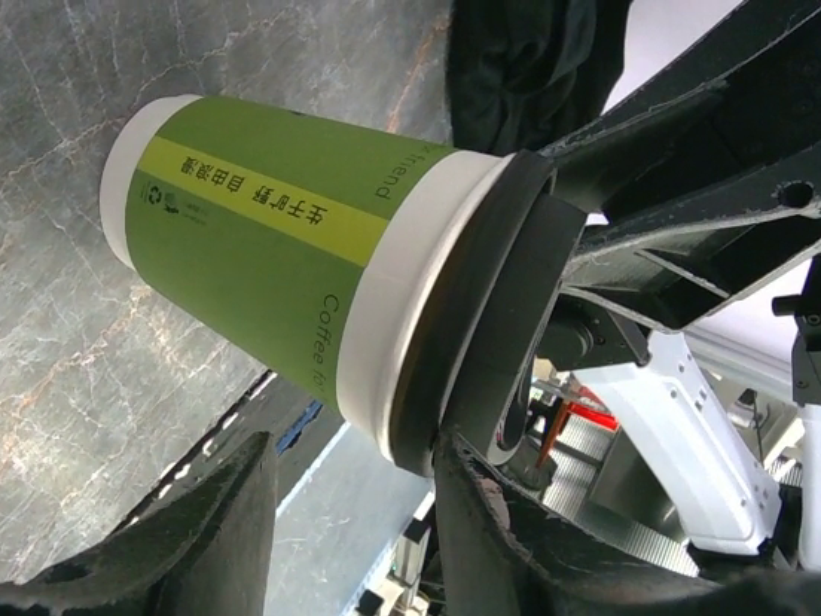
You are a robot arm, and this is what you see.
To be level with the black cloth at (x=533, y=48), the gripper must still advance 0.260 m.
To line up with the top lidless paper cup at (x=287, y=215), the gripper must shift left.
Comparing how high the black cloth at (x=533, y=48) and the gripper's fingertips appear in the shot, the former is higher.
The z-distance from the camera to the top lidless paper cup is 0.152 m.
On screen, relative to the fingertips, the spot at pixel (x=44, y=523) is lower.
